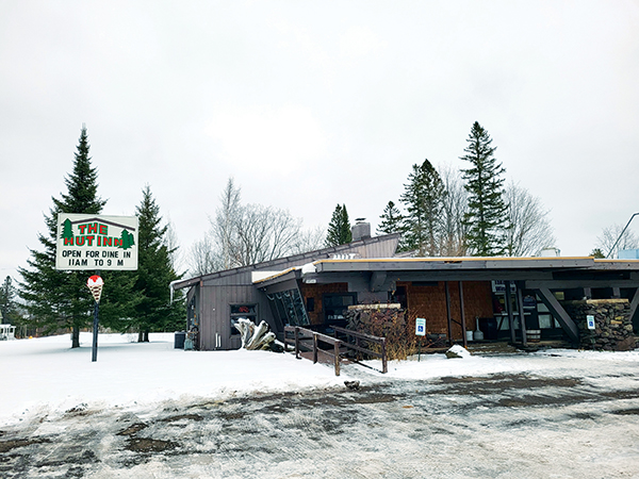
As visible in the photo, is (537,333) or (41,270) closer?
(537,333)

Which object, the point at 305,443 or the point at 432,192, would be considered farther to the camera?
the point at 432,192

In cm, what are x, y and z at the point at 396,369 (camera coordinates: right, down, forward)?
(202, 342, 1116)

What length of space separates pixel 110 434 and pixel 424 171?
38742mm

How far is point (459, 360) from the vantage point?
1293 cm

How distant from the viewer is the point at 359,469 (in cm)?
442

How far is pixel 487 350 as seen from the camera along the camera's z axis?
15.2m

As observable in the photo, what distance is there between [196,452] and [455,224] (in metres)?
35.6

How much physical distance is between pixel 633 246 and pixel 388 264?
53.0 m

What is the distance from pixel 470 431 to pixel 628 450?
1.74 meters

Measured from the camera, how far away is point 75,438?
234 inches

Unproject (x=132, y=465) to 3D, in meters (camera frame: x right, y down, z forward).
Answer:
(-2.06, 2.50, 4.70)

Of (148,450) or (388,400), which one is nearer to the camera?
(148,450)

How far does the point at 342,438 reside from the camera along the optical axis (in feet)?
18.3

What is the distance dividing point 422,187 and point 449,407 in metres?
35.5

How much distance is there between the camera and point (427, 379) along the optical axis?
33.0ft

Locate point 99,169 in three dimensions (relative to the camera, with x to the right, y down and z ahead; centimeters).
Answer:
(-1171, -371, 2267)

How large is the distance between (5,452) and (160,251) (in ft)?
74.4

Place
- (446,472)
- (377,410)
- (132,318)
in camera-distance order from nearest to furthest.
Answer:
(446,472), (377,410), (132,318)

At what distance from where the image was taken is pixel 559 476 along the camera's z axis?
13.4 feet

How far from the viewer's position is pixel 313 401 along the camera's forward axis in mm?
7957

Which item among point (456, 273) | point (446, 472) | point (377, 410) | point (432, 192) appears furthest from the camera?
point (432, 192)

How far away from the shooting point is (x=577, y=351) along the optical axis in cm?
1482
